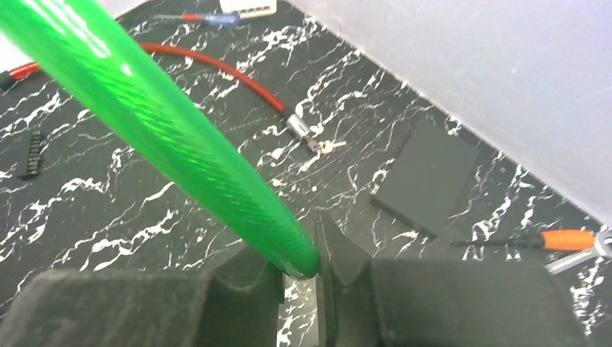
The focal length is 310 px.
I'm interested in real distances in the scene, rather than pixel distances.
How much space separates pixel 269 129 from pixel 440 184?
27.0 centimetres

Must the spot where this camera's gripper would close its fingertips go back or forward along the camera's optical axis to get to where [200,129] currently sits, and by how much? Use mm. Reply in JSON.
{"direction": "back", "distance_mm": 90}

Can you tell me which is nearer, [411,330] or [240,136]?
[411,330]

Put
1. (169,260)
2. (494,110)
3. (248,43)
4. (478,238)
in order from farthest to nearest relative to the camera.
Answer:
(248,43)
(494,110)
(478,238)
(169,260)

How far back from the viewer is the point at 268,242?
0.079 meters

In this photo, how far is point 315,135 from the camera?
0.498m

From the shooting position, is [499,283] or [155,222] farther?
[155,222]

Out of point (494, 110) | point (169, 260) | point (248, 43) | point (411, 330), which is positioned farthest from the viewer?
point (248, 43)

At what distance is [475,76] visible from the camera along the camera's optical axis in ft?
1.489

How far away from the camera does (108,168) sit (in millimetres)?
460

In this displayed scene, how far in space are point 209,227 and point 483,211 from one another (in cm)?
39.6

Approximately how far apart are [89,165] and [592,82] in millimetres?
668

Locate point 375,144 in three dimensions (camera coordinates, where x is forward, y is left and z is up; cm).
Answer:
(49.6, -10.9, 5.1)

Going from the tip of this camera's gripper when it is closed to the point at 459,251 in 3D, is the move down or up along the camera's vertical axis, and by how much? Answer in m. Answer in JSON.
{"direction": "down", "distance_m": 0.084}

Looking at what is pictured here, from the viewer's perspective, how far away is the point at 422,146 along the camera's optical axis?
46.8 cm

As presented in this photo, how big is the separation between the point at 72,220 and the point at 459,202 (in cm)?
55.0

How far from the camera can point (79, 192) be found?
0.443 metres

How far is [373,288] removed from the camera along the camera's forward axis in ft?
0.130

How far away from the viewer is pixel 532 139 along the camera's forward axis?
454 mm

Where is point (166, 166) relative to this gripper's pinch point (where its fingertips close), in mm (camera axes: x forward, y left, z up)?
(-91, 24, 21)

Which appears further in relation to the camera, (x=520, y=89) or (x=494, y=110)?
(x=494, y=110)

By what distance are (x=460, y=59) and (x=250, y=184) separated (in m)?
0.482

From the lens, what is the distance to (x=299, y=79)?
542 millimetres

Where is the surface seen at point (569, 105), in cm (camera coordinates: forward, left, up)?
(39.1, -33.2, 8.9)

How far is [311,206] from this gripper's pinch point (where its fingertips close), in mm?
301

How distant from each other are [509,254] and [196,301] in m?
0.505

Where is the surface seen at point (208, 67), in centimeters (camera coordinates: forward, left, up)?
(54.4, 17.2, 19.0)
